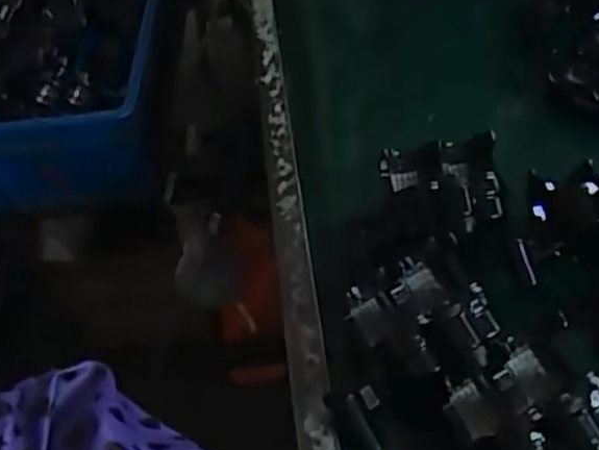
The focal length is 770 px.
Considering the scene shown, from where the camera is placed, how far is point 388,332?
37.6 cm

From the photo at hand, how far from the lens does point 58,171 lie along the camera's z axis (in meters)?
0.787

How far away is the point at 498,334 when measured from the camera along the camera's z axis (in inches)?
14.49

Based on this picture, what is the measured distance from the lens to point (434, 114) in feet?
1.711

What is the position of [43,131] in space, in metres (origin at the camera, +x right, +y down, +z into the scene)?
(-0.239, -0.089, 0.735)

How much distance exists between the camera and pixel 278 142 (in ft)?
1.720

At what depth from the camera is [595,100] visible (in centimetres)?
48.1

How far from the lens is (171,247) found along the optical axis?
1140 millimetres

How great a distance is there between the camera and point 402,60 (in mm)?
549

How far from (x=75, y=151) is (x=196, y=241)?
0.719ft

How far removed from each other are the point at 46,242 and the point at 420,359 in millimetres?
956

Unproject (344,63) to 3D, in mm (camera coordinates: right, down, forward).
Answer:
(35, -126, 588)

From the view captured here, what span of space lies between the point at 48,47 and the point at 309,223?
1.644ft

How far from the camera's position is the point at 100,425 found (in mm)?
286

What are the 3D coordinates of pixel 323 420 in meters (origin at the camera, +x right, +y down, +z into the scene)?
(0.013, 0.094, 0.386)

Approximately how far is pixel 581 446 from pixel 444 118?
0.868ft
